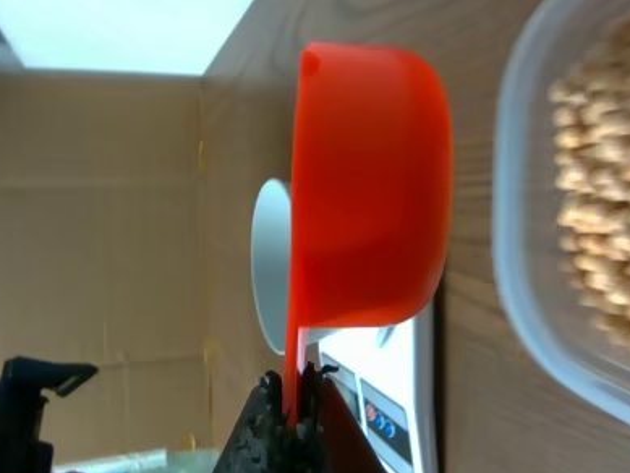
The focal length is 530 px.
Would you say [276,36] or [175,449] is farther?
[175,449]

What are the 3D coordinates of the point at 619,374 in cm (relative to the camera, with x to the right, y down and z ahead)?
(7.9, 3.6, 14.2)

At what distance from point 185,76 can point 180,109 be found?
7.0 centimetres

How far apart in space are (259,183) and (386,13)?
363 millimetres

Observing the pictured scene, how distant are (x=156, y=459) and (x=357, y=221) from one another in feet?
3.999

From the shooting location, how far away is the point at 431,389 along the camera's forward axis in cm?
33.0

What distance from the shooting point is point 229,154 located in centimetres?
87.7

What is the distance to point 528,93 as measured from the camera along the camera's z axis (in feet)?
0.537

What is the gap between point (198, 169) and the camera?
1135mm

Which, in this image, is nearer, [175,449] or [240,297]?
[240,297]

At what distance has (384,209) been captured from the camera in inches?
3.66

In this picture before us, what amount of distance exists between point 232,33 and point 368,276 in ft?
2.684

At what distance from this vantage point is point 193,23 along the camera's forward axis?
2.616 ft

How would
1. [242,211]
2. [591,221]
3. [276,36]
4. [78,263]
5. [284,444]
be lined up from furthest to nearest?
[78,263] > [242,211] > [276,36] > [591,221] > [284,444]

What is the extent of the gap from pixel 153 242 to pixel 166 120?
0.262m

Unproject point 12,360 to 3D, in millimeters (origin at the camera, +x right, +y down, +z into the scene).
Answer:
(-288, 118, 480)

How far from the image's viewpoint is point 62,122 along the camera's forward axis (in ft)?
3.377

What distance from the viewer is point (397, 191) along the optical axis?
0.094m

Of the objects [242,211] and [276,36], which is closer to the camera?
[276,36]

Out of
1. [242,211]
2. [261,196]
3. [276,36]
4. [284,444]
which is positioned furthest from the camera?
[242,211]

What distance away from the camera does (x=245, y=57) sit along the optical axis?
29.84 inches

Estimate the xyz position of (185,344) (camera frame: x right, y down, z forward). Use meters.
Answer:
(-0.288, 0.238, 1.148)

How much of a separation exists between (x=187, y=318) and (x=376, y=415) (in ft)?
2.741
